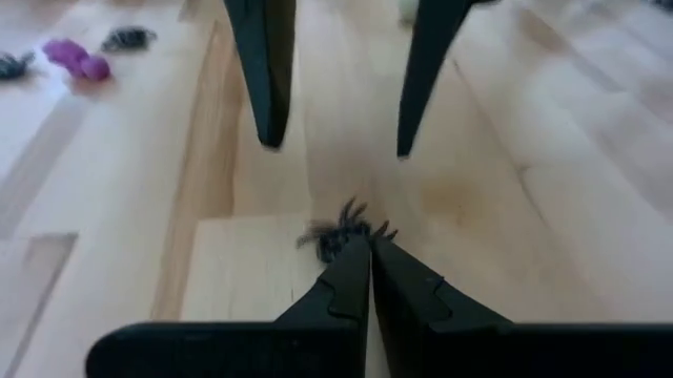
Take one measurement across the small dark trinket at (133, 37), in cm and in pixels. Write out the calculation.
True span ≈ 3.1 cm
Opposite edges: (107, 39), (156, 36)
Apparent span = sqrt((156 - 107)^2 + (39 - 36)^2) = 49 px
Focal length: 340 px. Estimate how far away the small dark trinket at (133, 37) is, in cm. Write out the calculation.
Depth = focal length * true span / apparent span = 340 * 3.1 / 49 = 21.5 cm
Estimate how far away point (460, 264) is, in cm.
11.8
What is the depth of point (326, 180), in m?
0.14
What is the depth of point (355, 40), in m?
0.22
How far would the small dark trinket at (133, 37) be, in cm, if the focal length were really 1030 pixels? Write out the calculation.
Depth = focal length * true span / apparent span = 1030 * 3.1 / 49 = 65.2 cm
